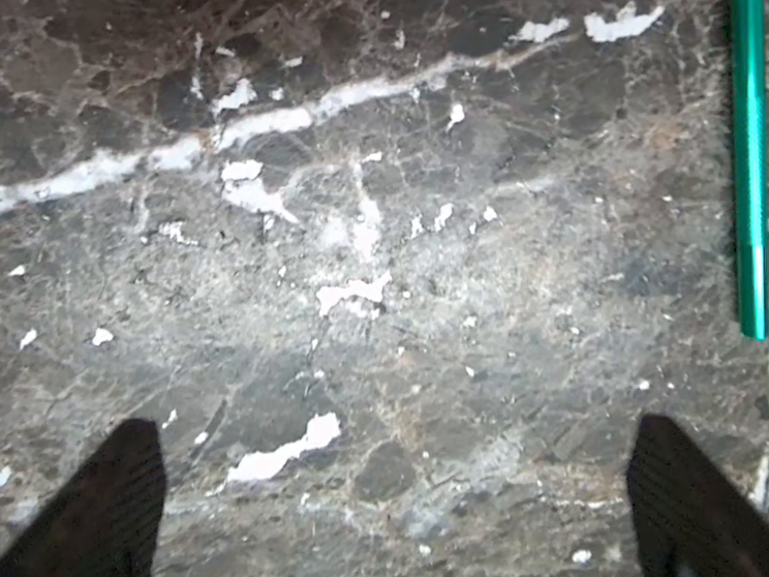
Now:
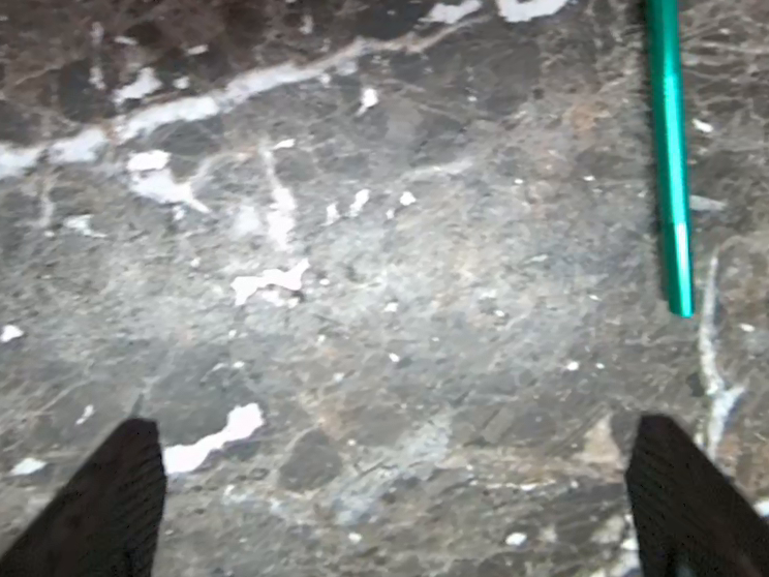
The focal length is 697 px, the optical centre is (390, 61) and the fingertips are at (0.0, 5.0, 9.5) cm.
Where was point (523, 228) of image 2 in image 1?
[601, 246]
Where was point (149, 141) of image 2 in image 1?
[243, 151]
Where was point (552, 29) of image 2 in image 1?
[637, 50]
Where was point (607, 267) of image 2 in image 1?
[681, 287]
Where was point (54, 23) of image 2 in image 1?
[158, 33]
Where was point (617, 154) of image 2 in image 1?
[696, 175]
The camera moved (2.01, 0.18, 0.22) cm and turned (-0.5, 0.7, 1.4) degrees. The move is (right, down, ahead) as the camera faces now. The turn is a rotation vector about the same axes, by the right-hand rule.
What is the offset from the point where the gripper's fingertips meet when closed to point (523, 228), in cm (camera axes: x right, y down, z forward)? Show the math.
In image 1: (601, 246)
Lens distortion: small
Corrected for the turn = (601, 246) rotated by (0.5, -0.7, -1.4) degrees = (596, 234)
Parallax in x = 596 − 523 = 73 px
Pixels from centre = 596 − 390 = 206 px
Depth = (focal length × move right − pixels from centre × move ahead) ÷ parallax = (697 × 2.01 − 206 × 0.22) ÷ 73 = (1400.97 − 45.32) ÷ 73 = 1355.65 ÷ 73 = 18.6 cm
Right of the camera ≈ 3.5 cm
Down from the camera ≈ 4.1 cm
From the fingertips = (right, down, depth) − fingertips = (3.5, 4.1, 18.6) − (0.0, 5.0, 9.5) = (3.5, -0.9, 9.1) cm
If I closed now, would that point be between the fingertips? no
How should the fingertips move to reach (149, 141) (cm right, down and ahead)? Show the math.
In image 1: (243, 151)
Lens distortion: small
Corrected for the turn = (243, 151) rotated by (0.5, -0.7, -1.4) degrees = (236, 149)
Parallax in x = 236 − 149 = 87 px
Pixels from centre = 236 − 390 = -154 px
Depth = (focal length × move right − pixels from centre × move ahead) ÷ parallax = (697 × 2.01 − (-154) × 0.22) ÷ 87 = (1400.97 − (-33.88)) ÷ 87 = 1434.85 ÷ 87 = 16.5 cm
Right of the camera = (x − centre x) × depth ÷ focal length = (149 − 390) × 16.5 ÷ 697 = -5.7 cm
Down from the camera = (y − centre y) × depth ÷ focal length = (141 − 61) × 16.5 ÷ 697 = 1.9 cm
From the fingertips = (right, down, depth) − fingertips = (-5.7, 1.9, 16.5) − (0.0, 5.0, 9.5) = (-5.7, -3.1, 7.0) cm
If I closed now, would that point be between the fingertips? no
